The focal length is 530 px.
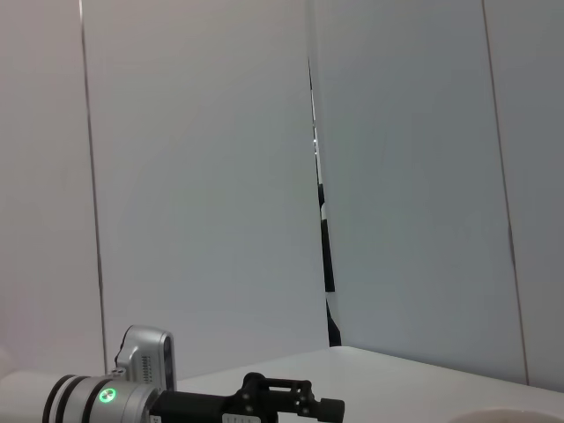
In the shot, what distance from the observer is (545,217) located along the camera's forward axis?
678 millimetres

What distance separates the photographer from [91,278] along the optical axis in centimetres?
82.1

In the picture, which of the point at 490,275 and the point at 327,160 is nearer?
the point at 490,275

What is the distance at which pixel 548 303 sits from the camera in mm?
684

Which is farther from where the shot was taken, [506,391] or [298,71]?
[298,71]

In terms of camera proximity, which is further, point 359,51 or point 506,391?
point 359,51

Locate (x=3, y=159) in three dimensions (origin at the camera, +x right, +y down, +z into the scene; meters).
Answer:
(-0.407, -0.075, 0.769)

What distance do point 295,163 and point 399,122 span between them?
0.235m

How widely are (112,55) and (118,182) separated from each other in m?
0.206

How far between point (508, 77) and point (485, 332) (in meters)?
0.356

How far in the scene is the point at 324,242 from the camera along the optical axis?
1.071m

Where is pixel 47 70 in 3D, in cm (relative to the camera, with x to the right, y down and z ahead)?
(-36.2, -21.3, 81.0)

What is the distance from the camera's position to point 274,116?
102.2 centimetres

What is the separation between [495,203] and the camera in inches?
29.19

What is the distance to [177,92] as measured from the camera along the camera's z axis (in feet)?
3.014

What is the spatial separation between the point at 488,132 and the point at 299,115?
0.410m

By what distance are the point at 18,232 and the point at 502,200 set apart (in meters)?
0.681

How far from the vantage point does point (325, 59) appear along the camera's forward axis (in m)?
1.050

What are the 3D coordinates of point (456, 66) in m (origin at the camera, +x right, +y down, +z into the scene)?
(0.246, -0.213, 0.784)

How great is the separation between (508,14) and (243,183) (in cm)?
50.3

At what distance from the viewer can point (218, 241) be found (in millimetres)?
939
